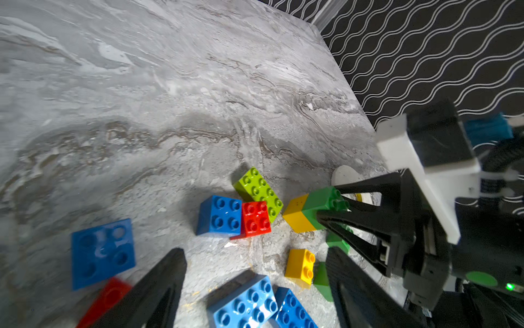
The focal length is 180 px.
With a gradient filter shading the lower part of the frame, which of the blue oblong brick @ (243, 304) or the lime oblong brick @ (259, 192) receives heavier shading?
the blue oblong brick
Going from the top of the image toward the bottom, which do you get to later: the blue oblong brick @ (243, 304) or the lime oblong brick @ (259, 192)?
the blue oblong brick
